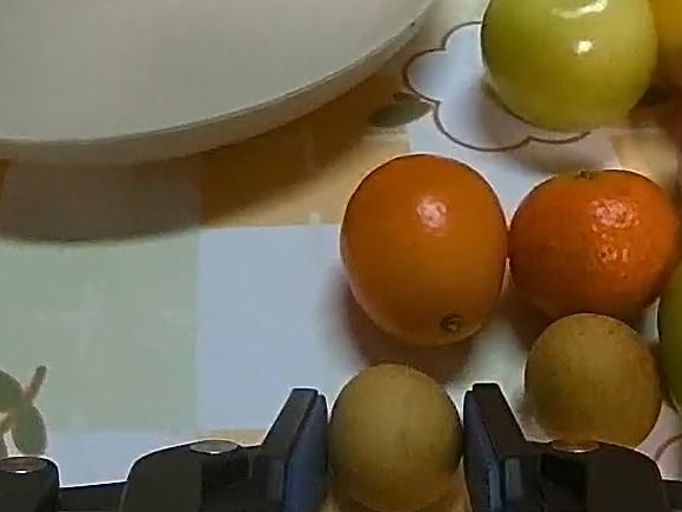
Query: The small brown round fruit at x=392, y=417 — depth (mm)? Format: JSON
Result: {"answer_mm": 132}
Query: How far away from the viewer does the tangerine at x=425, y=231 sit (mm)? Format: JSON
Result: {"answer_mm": 172}
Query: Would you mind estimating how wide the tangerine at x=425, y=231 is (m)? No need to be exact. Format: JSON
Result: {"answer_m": 0.03}
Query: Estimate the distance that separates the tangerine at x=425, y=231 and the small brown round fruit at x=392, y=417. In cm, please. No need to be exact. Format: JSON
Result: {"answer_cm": 5}
